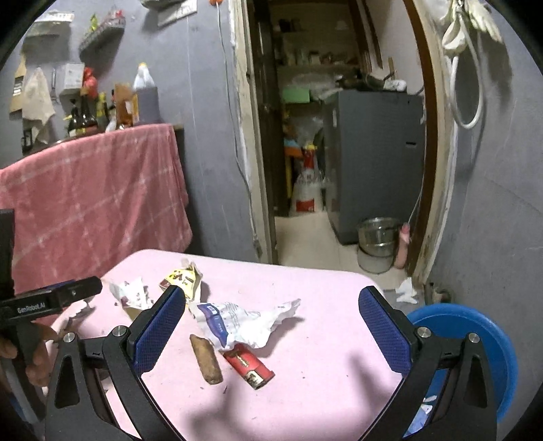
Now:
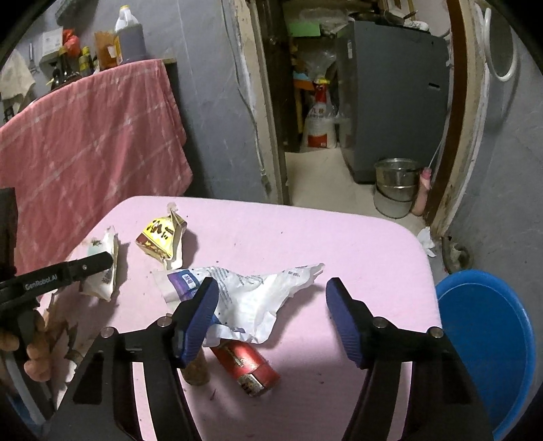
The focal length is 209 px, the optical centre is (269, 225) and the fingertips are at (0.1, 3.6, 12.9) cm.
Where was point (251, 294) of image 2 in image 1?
[252, 322]
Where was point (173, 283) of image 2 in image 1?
[202, 310]
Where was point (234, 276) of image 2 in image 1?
[241, 309]
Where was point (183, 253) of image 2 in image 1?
[201, 296]
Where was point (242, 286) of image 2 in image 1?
[247, 316]
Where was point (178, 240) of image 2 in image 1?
[197, 286]
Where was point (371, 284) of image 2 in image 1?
[340, 315]
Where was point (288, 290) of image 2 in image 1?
[278, 316]
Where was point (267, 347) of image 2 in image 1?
[264, 356]
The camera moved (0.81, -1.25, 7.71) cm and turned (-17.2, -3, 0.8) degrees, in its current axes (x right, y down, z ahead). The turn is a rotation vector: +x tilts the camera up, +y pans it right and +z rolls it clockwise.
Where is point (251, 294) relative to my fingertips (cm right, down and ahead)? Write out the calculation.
Same point in image 1: (252, 322)
Lens distortion: too large to triangulate
Depth by eye ≈ 12.7 cm
Right of the camera = (x - centre x) * depth / focal length = (251 - 269) * 12.7 / 209 = -1.1 cm
Down from the camera = (y - centre y) * depth / focal length = (294 - 225) * 12.7 / 209 = 4.2 cm
Offset = (right, down, depth) - fingertips = (-1.1, 4.2, 12.7) - (0.1, 3.6, 12.9) = (-1.2, 0.6, -0.2) cm
Between the fingers? yes
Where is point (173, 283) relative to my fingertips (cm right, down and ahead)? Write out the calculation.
Same point in image 1: (202, 310)
Lens distortion: large, but it has little effect on this depth
With the camera's turn undone = (202, 310) rotated by (17.2, 3, -0.8) degrees = (219, 243)
Parallax in x = 219 - 173 = 46 px
Pixels from centre = 219 - 269 = -50 px
Depth = (focal length * move right - pixels from centre * move ahead) / parallax = (209 * 0.81 - (-50) * 7.71) / 46 = (169.29 - (-385.5)) / 46 = 554.79 / 46 = 12.1 cm
Right of the camera ≈ -6.2 cm
Down from the camera ≈ 3.7 cm
Offset = (right, down, depth) - fingertips = (-6.2, 3.7, 12.1) - (0.1, 3.6, 12.9) = (-6.3, 0.1, -0.8) cm
Between the fingers? no
